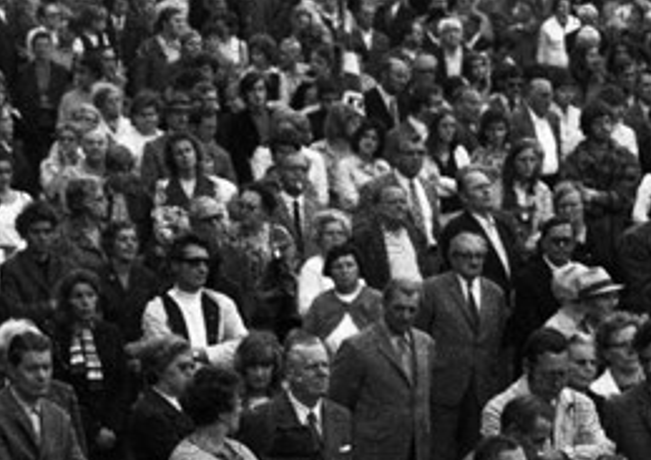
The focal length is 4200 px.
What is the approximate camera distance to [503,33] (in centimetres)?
2991

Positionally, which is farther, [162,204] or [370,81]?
[370,81]

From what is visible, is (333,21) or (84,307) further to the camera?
(333,21)

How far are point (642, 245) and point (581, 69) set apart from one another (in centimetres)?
789

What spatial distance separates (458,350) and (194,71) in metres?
6.06

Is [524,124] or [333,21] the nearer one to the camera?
[524,124]

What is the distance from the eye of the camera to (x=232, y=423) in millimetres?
14503

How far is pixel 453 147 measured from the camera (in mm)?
22817

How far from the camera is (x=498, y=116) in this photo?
22.5 m

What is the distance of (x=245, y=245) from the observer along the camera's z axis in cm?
1933

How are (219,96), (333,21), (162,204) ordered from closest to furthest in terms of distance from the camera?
1. (162,204)
2. (219,96)
3. (333,21)

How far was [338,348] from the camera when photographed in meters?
17.2

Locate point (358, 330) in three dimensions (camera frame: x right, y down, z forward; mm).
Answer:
(136, 420, 17543)

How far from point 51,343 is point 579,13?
553 inches

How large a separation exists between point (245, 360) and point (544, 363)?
44.6 inches

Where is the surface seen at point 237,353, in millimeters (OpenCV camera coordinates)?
(-335, 468, 15976)

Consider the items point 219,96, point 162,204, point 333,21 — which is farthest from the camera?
point 333,21

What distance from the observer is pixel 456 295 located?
18110mm

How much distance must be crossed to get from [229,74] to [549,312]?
295 inches

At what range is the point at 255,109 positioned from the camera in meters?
24.2

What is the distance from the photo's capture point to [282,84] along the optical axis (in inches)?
1015

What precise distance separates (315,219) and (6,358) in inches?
162

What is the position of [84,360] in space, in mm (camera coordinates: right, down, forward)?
(-985, 533, 17144)
